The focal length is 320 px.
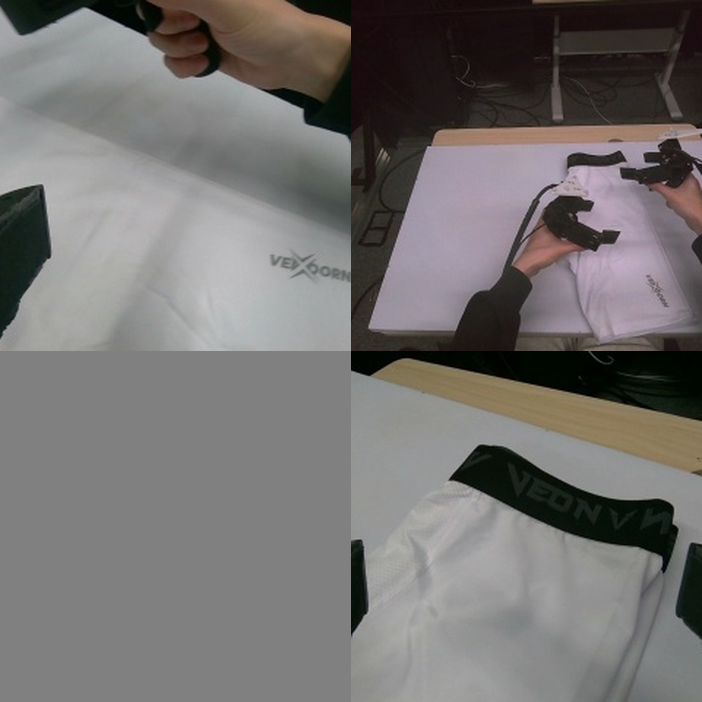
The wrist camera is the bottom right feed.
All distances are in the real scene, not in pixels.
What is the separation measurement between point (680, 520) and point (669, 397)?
1465 mm

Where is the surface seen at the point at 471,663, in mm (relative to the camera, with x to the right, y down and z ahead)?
(-32, 79, 180)

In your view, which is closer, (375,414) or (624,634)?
(624,634)

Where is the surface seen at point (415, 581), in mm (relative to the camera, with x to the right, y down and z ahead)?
(-78, 39, 216)

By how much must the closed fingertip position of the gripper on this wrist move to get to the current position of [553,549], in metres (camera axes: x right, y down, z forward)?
(0.021, 0.008, 0.092)

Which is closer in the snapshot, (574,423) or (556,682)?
(556,682)

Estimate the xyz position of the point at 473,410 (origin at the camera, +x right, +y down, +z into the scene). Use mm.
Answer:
(-62, -135, 363)

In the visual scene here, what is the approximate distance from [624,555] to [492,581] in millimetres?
84

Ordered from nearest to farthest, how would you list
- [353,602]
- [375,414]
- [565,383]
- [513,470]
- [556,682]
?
1. [353,602]
2. [556,682]
3. [513,470]
4. [375,414]
5. [565,383]

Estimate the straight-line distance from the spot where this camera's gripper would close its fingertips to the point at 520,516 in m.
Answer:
0.10

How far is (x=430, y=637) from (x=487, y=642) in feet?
0.12

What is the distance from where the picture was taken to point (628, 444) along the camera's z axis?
1.056 feet

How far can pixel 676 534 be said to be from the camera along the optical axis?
21.8cm

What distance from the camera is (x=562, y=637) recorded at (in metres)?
0.18

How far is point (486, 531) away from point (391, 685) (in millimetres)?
109

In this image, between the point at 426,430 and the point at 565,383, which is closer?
the point at 426,430

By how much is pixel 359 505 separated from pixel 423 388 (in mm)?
266

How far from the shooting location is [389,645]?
0.19 meters

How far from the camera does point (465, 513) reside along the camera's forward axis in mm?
215

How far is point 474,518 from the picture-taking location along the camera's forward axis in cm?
21.3

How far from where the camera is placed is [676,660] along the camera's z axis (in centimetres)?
17.2

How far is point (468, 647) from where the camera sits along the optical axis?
18.6 cm

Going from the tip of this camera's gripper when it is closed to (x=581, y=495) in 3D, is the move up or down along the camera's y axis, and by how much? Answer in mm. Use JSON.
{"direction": "up", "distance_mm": 28}

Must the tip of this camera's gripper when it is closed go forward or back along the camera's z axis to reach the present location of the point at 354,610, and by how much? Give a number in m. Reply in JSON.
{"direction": "back", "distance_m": 0.039}

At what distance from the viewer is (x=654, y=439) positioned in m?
0.32

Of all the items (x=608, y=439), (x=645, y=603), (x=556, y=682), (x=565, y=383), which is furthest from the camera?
(x=565, y=383)

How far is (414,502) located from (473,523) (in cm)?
8.8
